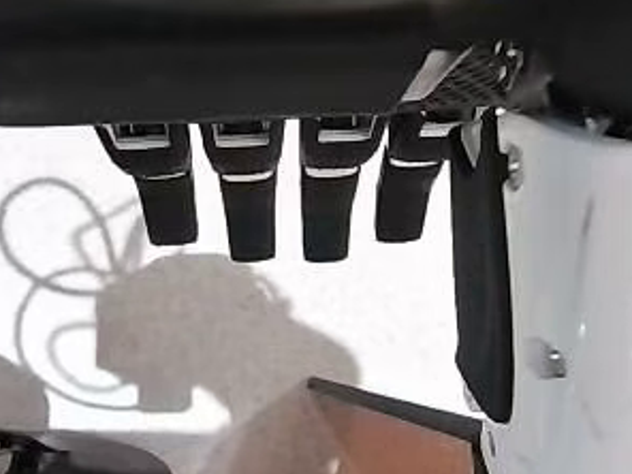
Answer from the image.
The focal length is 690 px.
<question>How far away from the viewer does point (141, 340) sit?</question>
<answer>About 19 in</answer>
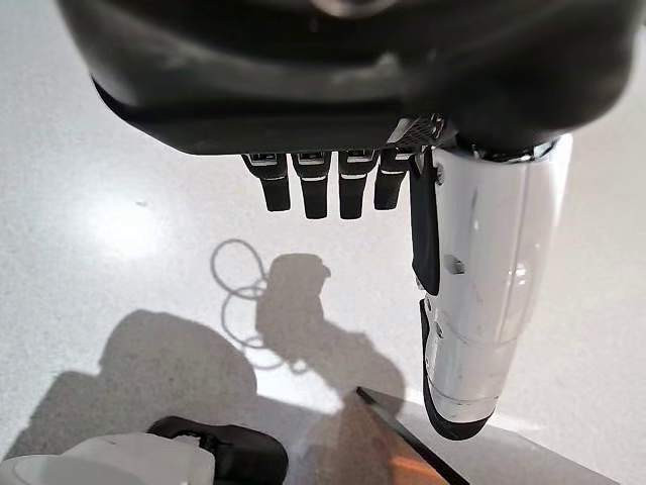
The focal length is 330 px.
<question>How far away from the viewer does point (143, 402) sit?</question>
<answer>About 16 in</answer>
